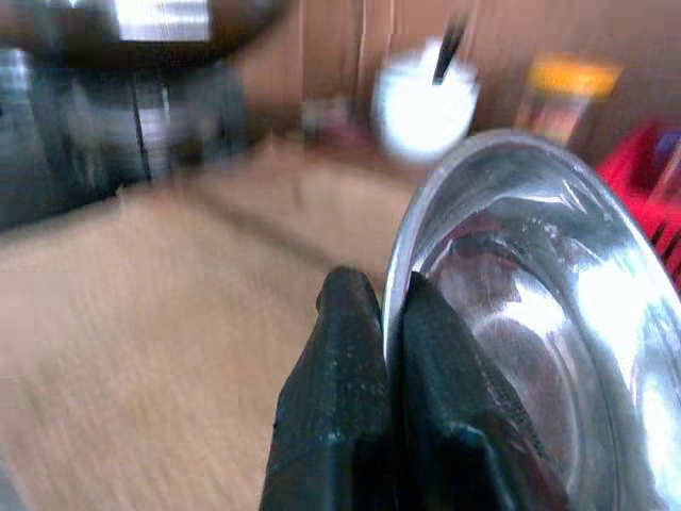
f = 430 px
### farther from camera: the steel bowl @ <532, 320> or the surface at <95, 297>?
the surface at <95, 297>

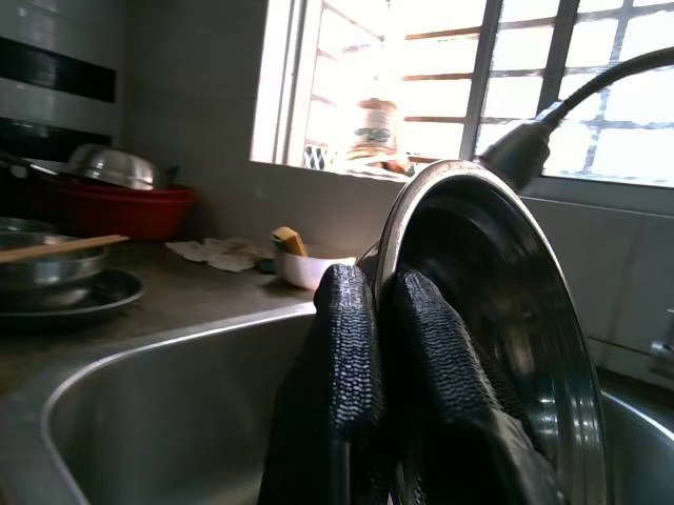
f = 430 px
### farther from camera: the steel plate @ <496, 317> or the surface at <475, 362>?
the steel plate @ <496, 317>

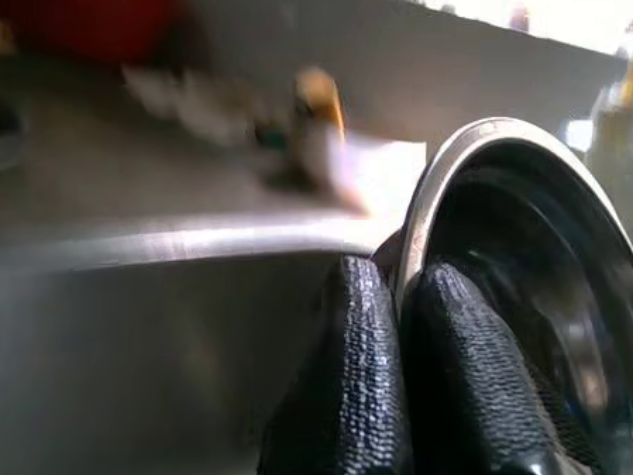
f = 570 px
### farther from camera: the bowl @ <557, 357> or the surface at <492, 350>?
the bowl @ <557, 357>

